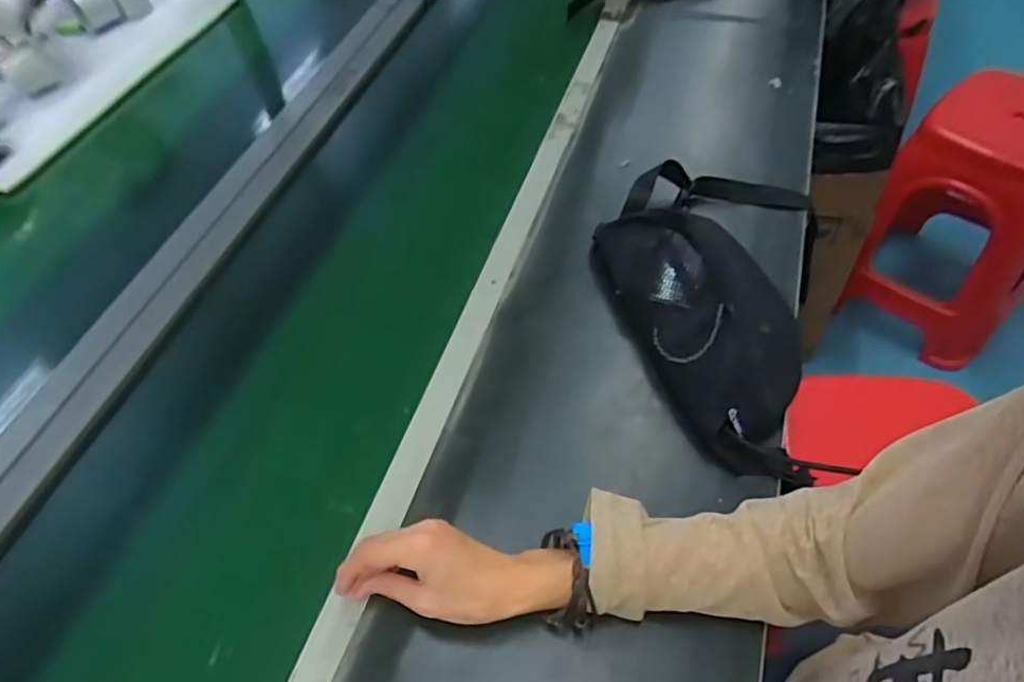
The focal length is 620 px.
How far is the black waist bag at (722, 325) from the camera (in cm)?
59.6
